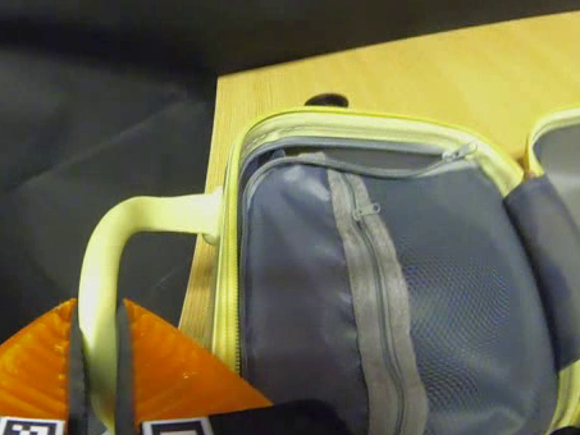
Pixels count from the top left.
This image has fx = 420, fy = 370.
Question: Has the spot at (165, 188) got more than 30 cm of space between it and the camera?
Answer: Yes

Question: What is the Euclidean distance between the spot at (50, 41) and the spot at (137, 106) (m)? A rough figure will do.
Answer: Approximately 0.18 m.

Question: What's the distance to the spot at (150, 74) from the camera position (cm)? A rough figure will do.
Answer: Looks like 55 cm.

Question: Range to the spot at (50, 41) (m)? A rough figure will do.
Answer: About 0.46 m from the camera.

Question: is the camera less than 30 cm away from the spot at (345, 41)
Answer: No

